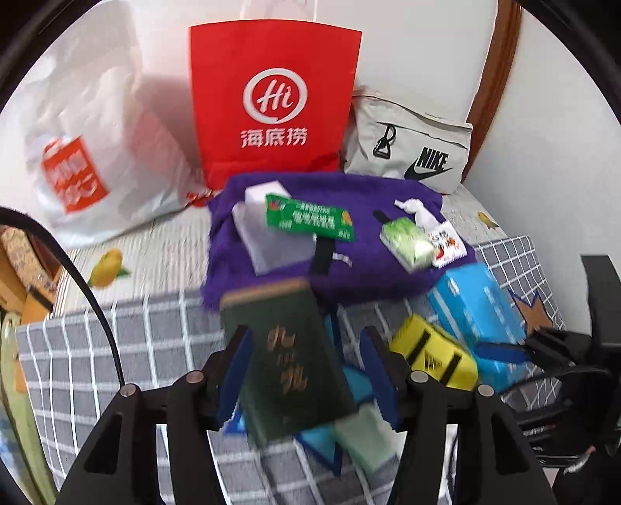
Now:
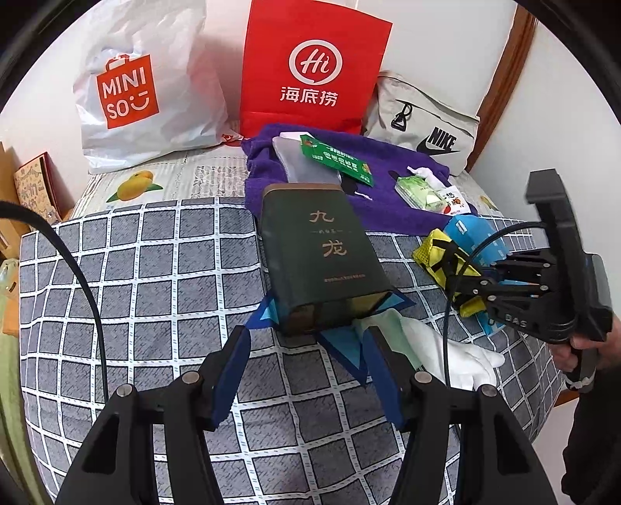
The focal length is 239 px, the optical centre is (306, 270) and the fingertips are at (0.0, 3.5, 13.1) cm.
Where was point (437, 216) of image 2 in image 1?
[427, 274]
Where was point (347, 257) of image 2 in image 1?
[307, 390]
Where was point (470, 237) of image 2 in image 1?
[462, 300]
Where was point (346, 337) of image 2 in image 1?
[322, 435]
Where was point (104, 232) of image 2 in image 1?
[85, 335]
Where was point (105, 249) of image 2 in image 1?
[90, 353]
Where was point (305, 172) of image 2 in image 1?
[274, 243]
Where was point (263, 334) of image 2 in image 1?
[240, 441]
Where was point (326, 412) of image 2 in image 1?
[304, 499]
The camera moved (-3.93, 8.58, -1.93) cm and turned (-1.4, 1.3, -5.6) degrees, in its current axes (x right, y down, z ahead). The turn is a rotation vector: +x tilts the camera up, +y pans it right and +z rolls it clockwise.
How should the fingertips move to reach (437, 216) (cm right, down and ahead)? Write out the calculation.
In image 1: (427, 274)
Lens distortion: too large to triangulate
Depth by eye: about 27.9 cm
Right of the camera: about 17.6 cm
Down from the camera: about -7.1 cm
From the fingertips = (right, down, depth) - fingertips = (17.6, -7.1, 27.9) - (0.0, 3.5, 13.1) = (17.6, -10.6, 14.8) cm
Would closing now pinch that exact spot? no
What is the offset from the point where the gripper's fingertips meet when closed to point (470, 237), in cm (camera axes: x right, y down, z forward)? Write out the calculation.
In image 1: (462, 300)
Lens distortion: too large to triangulate
Depth by eye: about 24.6 cm
Right of the camera: about 20.6 cm
Down from the camera: about -4.1 cm
From the fingertips = (right, down, depth) - fingertips = (20.6, -4.1, 24.6) - (0.0, 3.5, 13.1) = (20.6, -7.6, 11.5) cm
Would closing now pinch that exact spot? no
